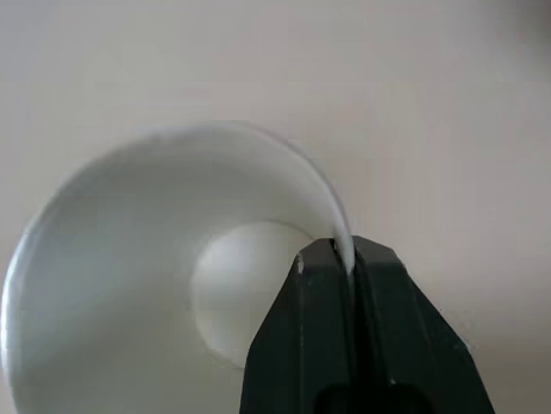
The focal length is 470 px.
(1) When you look at this picture and think about how far things are from the camera, which would you say is nearer, the point at (237, 256) or the point at (395, 273)? Answer in a sentence.
Solution: Of the point at (237, 256) and the point at (395, 273), the shallower in depth is the point at (395, 273).
(2) When you look at this picture and think about how far things are from the camera, which would you say is nearer, the point at (362, 246) or the point at (231, 298)? Answer in a sentence.
Solution: Of the point at (362, 246) and the point at (231, 298), the shallower in depth is the point at (362, 246).
(3) When you look at this picture and think about how far things are from the camera, which would you say is nearer, the point at (463, 370) or the point at (220, 281)? Answer in a sentence.
Solution: Of the point at (463, 370) and the point at (220, 281), the shallower in depth is the point at (463, 370).
(4) Compute the depth of the point at (324, 338) in camera coordinates. Answer in millimetres. Answer in a sentence.
Solution: The distance from the camera to the point at (324, 338) is 63 mm.
